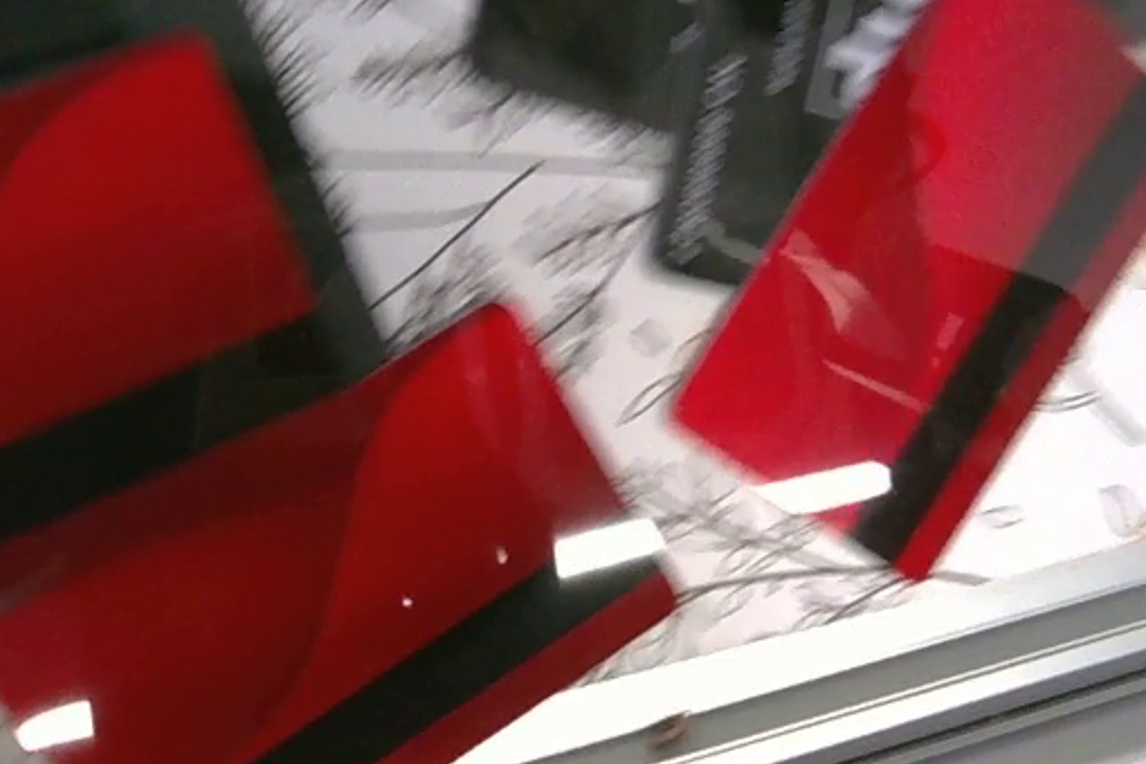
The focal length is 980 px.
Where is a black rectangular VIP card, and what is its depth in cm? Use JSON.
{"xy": [805, 5], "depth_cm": 13.4}
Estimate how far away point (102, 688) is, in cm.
12.8
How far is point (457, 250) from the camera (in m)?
0.130
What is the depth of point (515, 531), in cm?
13.8
